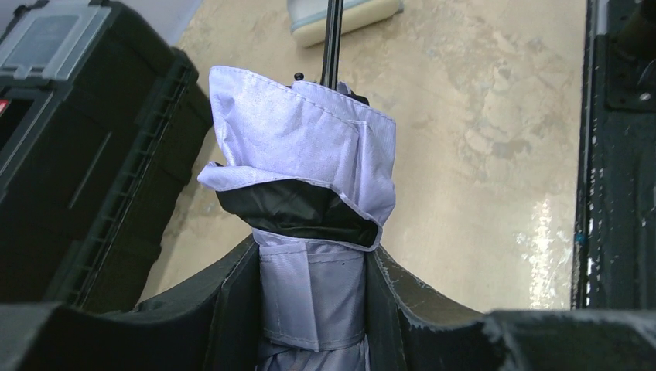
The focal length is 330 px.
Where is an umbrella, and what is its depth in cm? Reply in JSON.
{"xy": [302, 182], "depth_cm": 10.3}
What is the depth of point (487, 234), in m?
0.390
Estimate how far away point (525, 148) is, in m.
0.423
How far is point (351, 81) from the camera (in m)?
0.528
